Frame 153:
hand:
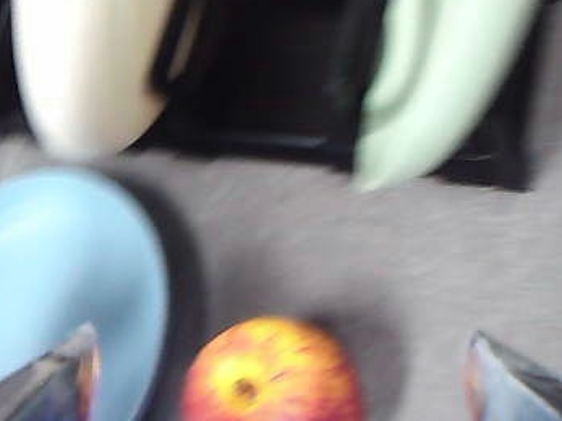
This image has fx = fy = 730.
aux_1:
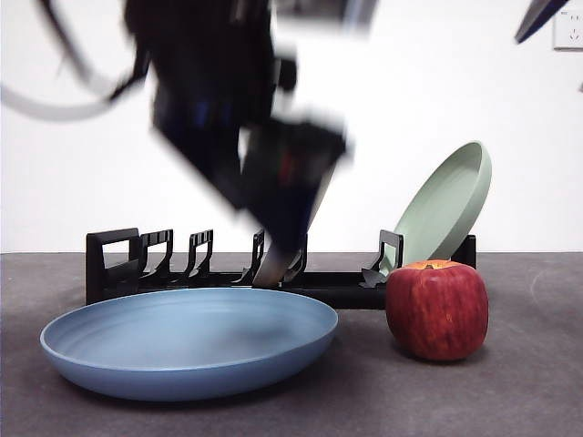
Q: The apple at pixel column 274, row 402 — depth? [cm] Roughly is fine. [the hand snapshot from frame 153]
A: Approximately 28 centimetres.
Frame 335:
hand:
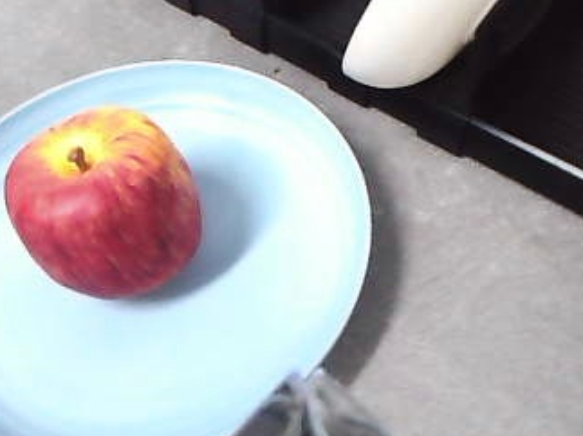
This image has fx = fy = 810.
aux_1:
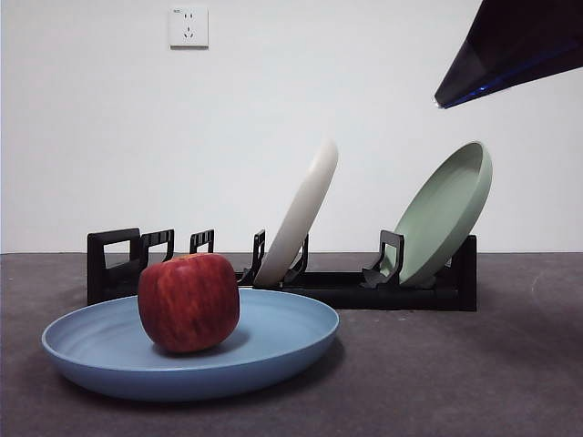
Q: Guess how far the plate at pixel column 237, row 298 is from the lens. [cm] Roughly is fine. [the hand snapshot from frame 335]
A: Approximately 33 centimetres.
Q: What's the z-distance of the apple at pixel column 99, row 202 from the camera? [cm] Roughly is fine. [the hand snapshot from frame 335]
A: Approximately 29 centimetres.
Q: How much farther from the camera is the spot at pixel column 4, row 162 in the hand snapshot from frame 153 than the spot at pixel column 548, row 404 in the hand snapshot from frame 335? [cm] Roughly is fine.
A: 20 centimetres.
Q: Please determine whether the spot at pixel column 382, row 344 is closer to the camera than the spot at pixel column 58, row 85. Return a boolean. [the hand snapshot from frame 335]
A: True
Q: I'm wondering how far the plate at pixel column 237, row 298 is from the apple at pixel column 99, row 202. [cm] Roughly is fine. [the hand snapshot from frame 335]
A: Approximately 7 centimetres.
